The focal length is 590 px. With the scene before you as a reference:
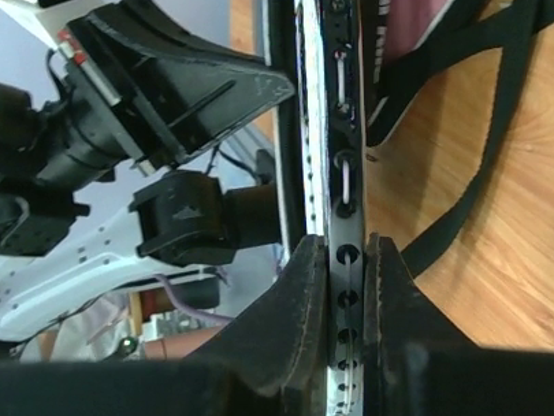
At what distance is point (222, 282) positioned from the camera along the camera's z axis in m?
0.794

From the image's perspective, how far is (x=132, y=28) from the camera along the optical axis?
34.1 cm

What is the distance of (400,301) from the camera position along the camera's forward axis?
9.5cm

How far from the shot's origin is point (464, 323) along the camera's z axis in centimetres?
36.7

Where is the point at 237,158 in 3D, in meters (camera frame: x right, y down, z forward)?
(-0.047, -0.064, 0.753)

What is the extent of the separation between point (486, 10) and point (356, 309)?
10.08 inches

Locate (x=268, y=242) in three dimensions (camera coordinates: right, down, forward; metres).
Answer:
(-0.006, 0.034, 0.592)

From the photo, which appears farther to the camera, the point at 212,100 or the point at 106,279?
the point at 106,279

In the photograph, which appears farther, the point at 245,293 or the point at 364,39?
the point at 245,293

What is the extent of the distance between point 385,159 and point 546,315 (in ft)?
0.569

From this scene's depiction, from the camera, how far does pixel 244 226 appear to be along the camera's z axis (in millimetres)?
582

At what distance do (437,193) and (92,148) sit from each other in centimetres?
22.5

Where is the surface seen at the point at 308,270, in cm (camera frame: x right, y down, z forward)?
(0.6, 1.2, 11.2)

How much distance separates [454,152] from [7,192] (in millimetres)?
307

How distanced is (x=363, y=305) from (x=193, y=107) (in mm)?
273

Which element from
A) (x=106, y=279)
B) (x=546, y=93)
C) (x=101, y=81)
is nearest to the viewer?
(x=546, y=93)

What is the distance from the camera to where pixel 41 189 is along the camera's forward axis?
436 mm

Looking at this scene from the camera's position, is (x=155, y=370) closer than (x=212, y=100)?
Yes

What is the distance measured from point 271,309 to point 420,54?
0.922 ft

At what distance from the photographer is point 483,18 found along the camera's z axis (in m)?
0.300

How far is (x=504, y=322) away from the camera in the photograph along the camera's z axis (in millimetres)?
329

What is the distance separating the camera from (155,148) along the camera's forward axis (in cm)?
35.9

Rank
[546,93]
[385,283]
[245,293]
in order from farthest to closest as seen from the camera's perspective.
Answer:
[245,293], [546,93], [385,283]
